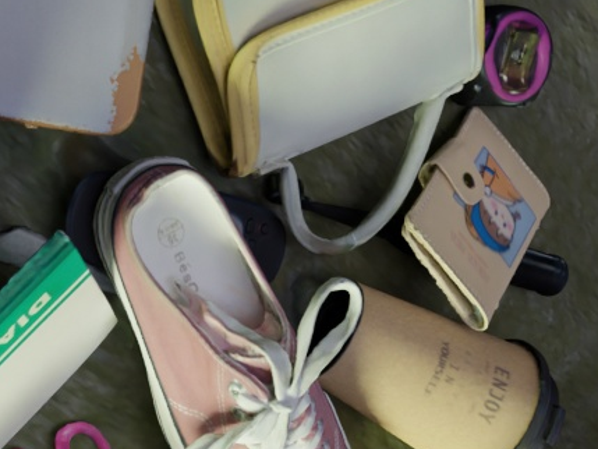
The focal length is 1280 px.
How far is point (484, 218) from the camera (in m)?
0.717
